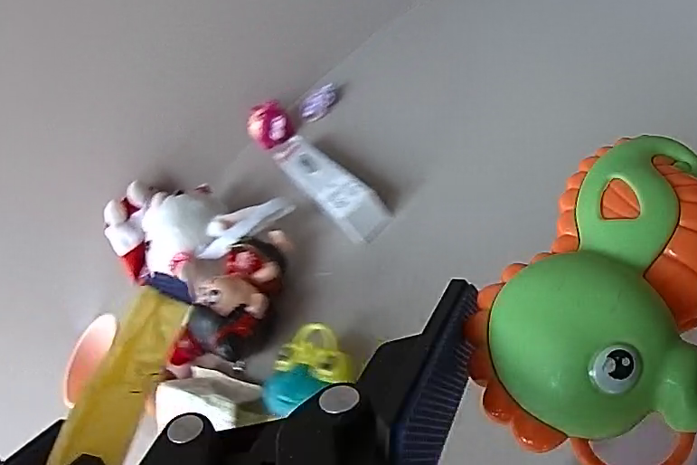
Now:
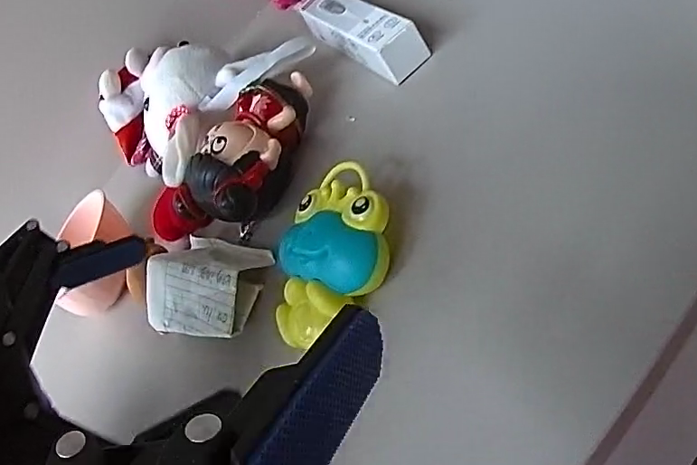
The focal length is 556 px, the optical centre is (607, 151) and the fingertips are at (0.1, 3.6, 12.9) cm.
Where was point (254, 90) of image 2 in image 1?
[240, 247]
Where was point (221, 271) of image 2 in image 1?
[221, 402]
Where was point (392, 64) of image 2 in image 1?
[358, 226]
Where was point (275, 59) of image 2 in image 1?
[257, 217]
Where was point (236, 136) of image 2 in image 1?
[227, 289]
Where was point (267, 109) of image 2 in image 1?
[252, 265]
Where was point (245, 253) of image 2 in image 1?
[240, 387]
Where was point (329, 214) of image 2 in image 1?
[303, 368]
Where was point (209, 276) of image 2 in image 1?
[211, 405]
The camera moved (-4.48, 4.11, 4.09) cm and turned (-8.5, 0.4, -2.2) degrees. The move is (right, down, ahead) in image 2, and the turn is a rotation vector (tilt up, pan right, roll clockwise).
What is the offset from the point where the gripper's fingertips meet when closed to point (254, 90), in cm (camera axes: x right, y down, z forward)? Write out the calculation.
Same point in image 1: (240, 247)
Lens distortion: too large to triangulate
Depth by eye ≈ 25.3 cm
Right of the camera ≈ -18.9 cm
Down from the camera ≈ -3.3 cm
From the fingertips = (right, down, depth) - fingertips = (-18.9, -3.3, 25.3) - (0.1, 3.6, 12.9) = (-19.0, -6.9, 12.4) cm
Is that point where the fingertips would close? no
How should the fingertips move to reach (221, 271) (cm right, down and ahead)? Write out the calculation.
Same point in image 1: (221, 402)
Lens distortion: too large to triangulate
Depth by eye ≈ 20.2 cm
Right of the camera ≈ -17.4 cm
Down from the camera ≈ 5.4 cm
From the fingertips = (right, down, depth) - fingertips = (-17.4, 5.4, 20.2) - (0.1, 3.6, 12.9) = (-17.5, 1.8, 7.3) cm
Is that point where the fingertips would close? no
